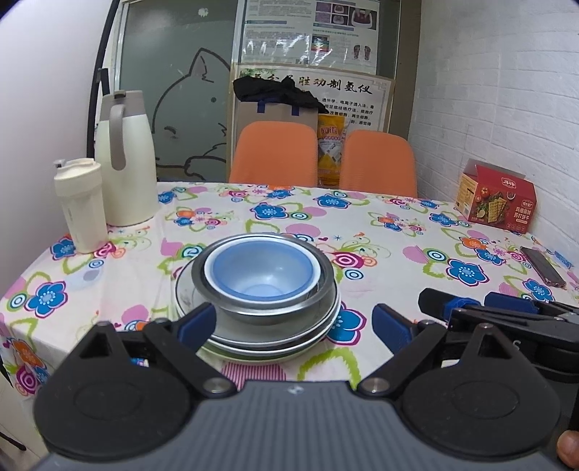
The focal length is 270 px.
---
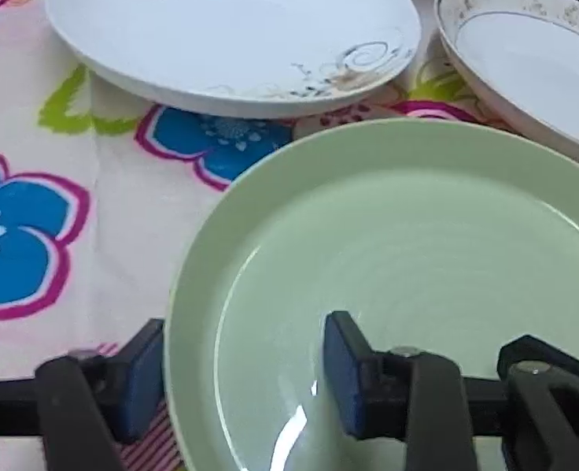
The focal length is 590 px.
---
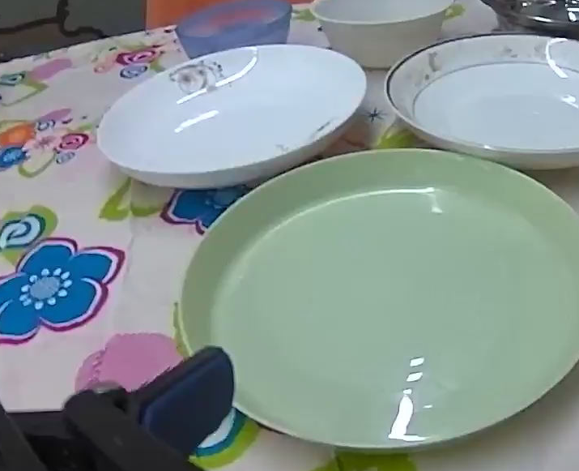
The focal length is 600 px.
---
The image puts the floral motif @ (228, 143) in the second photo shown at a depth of 0.23 m.
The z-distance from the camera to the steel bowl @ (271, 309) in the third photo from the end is 0.22 m.
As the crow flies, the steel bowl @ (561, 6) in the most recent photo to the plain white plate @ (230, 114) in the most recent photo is 0.30 m.
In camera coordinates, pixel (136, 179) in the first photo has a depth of 0.42 m.
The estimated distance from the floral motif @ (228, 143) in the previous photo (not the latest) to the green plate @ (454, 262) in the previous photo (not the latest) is 0.10 m.
